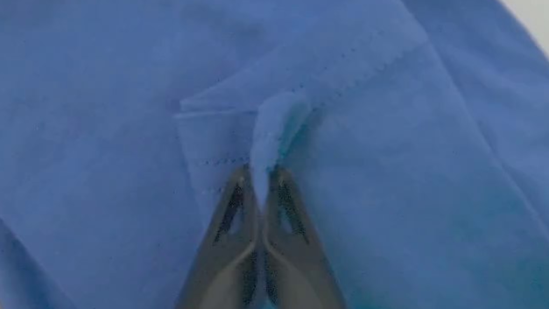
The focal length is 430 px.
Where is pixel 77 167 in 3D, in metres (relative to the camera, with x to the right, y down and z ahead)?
(-0.059, 0.004, 0.127)

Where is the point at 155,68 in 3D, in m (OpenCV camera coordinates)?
(-0.036, -0.026, 0.128)

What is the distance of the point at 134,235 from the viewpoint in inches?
4.84

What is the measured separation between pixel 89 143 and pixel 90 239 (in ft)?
0.093

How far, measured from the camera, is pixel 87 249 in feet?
0.405

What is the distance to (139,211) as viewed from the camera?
124mm

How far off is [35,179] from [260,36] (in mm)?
80

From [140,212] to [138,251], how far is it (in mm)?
11

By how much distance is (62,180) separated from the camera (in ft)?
0.416

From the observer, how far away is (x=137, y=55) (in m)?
0.129

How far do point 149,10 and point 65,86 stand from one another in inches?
1.37

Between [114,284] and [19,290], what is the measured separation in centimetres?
3.2

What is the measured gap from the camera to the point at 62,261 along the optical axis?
12.4cm

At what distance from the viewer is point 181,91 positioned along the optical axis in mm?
127

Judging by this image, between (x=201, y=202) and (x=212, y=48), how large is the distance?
4.5cm

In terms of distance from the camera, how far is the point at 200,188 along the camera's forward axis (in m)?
0.123

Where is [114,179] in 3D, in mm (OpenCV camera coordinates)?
(-47, 7, 126)

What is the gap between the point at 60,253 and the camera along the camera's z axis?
4.89 inches
